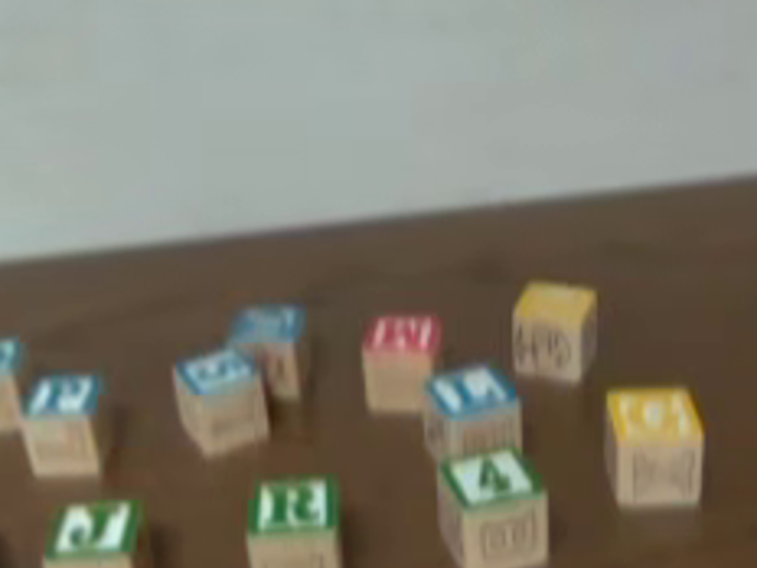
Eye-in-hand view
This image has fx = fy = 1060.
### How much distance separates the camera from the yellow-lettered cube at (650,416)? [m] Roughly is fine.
0.38

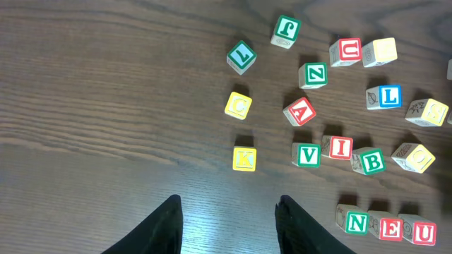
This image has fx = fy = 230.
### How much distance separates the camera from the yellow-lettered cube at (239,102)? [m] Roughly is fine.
0.31

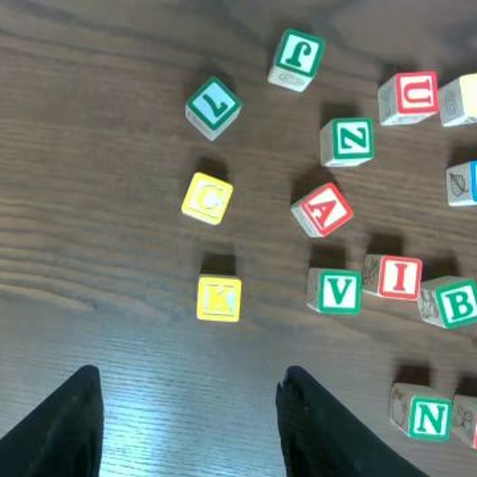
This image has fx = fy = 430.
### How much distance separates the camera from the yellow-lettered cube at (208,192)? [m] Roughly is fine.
0.31

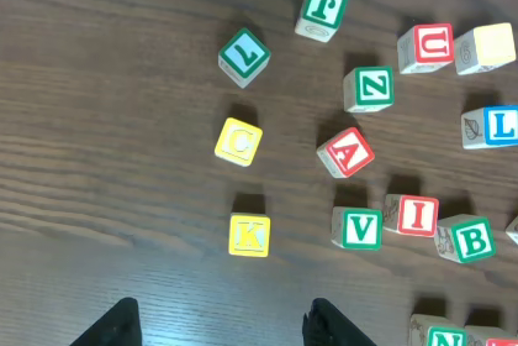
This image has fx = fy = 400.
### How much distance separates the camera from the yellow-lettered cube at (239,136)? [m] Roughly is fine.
0.31

